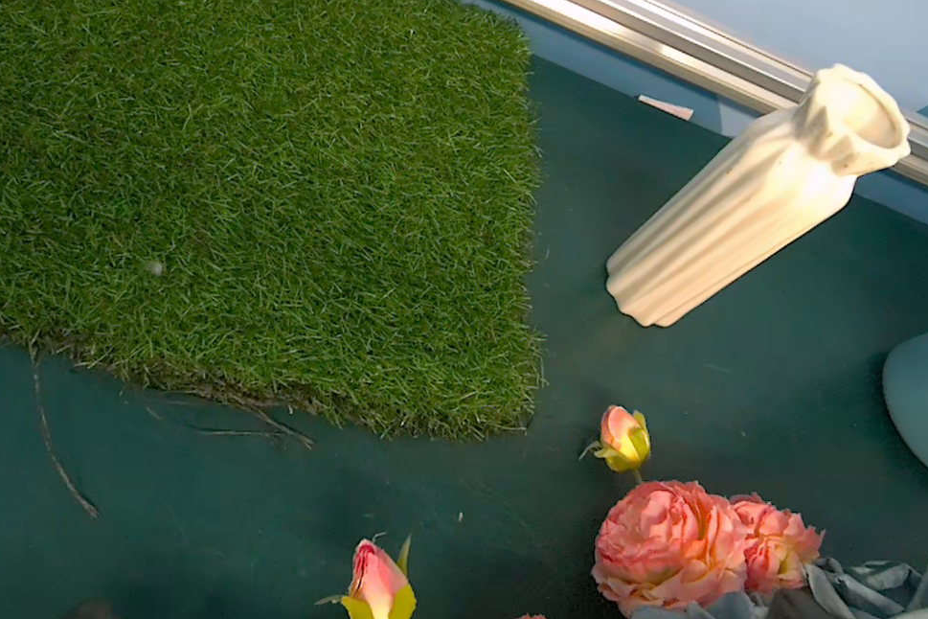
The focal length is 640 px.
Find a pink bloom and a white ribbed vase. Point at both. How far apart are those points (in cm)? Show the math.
Pink bloom: at (670, 536), depth ≈ 29.4 cm
White ribbed vase: at (772, 188), depth ≈ 29.8 cm
Gap in the image plane ≈ 15.6 cm
Depth gap = 29.8 − 29.4 = 0.4 cm
Distance = √(gap in the image plane² + depth gap²) = √(15.6² + 0.4²) = 15.6 cm
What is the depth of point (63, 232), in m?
0.321
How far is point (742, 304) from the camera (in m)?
0.445
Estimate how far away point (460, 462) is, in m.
0.341
